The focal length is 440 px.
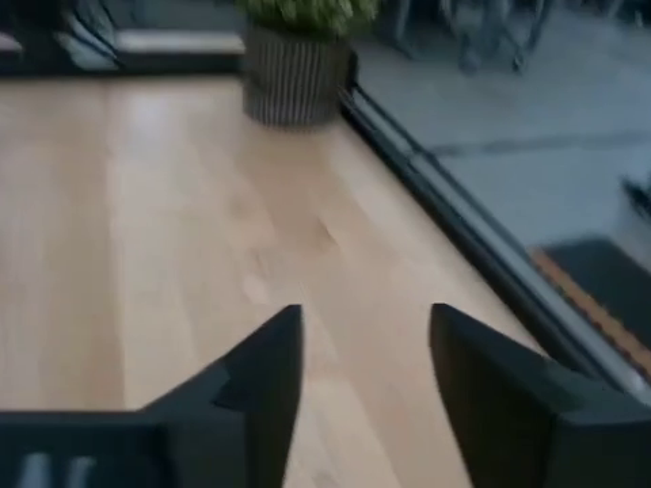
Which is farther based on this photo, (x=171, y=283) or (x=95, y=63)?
(x=95, y=63)

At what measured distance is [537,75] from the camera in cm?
360.1

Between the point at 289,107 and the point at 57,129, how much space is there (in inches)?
10.15

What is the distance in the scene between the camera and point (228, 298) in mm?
327

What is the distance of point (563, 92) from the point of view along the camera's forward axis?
3.381 meters

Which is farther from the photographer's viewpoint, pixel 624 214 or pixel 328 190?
pixel 624 214

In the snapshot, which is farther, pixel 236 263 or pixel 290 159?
pixel 290 159

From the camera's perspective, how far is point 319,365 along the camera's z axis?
29.4cm

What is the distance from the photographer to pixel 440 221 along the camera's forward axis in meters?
0.430

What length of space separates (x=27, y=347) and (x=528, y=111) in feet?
10.769

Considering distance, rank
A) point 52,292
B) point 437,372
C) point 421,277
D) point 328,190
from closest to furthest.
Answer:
point 437,372
point 52,292
point 421,277
point 328,190

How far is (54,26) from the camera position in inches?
21.57

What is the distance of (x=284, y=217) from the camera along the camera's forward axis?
41.0 cm

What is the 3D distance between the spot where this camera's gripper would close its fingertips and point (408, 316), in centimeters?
23.8

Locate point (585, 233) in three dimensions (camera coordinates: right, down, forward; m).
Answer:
(1.198, -0.047, 2.022)

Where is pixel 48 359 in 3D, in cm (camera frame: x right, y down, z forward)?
(-17.4, 7.3, 26.9)

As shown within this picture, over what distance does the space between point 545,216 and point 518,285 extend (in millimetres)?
1938

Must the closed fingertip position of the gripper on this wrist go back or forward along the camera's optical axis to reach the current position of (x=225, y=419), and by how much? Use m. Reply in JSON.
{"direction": "back", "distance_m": 0.055}

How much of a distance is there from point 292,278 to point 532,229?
1.887 metres

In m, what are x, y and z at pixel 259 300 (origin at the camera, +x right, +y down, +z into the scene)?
(-0.050, 0.042, 0.330)

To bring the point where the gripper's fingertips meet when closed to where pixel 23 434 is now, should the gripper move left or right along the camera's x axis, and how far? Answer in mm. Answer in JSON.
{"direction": "left", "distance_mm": 34}

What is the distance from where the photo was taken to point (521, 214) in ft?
6.755

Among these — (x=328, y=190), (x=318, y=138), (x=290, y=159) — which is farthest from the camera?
(x=318, y=138)

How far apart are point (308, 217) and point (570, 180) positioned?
2395 mm

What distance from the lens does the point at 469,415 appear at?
0.273 feet

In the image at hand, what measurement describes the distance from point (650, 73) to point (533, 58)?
102.9 centimetres

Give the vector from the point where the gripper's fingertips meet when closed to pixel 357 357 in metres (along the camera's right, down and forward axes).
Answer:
(0.012, 0.059, 0.194)
